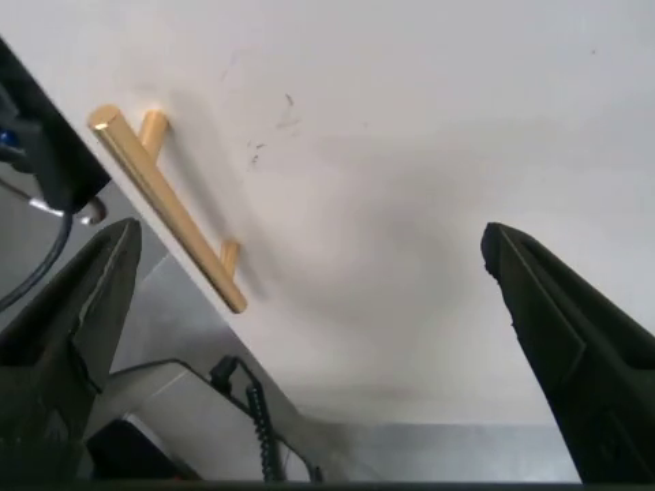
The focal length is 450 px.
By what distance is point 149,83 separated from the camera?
175 millimetres

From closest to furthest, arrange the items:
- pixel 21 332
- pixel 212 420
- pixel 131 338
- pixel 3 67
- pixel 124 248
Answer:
pixel 21 332
pixel 124 248
pixel 3 67
pixel 212 420
pixel 131 338

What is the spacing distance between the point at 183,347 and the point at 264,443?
0.325 meters

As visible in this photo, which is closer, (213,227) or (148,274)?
(213,227)

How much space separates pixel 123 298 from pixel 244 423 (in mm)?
526

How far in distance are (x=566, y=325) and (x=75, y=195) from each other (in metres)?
0.241

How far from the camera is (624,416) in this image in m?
0.076

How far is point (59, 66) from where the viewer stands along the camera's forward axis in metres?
0.167

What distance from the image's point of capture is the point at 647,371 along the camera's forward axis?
79 mm

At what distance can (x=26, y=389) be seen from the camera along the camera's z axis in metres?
0.066

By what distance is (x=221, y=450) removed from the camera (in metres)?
0.556

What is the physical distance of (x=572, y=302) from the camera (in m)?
0.095

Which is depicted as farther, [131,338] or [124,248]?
[131,338]

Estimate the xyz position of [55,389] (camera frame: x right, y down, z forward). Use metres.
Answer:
(-0.047, 0.025, 0.072)

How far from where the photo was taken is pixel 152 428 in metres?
0.547

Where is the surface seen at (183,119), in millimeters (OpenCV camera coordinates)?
(-62, -55, 188)

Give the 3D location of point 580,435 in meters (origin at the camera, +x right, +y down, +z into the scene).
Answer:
(0.047, 0.036, 0.088)

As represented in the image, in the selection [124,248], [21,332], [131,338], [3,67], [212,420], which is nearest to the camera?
[21,332]

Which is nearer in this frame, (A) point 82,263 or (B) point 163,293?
(A) point 82,263

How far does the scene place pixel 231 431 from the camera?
0.567m

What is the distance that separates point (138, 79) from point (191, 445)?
503 mm

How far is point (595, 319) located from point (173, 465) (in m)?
0.569

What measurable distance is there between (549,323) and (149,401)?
56.9 centimetres
